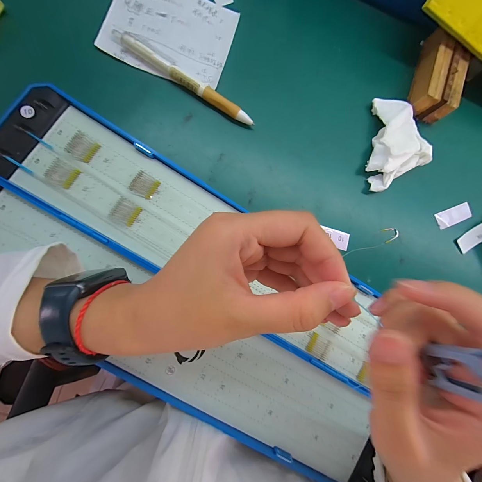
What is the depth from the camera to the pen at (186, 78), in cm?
22.0
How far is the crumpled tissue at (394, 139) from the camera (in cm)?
25.0
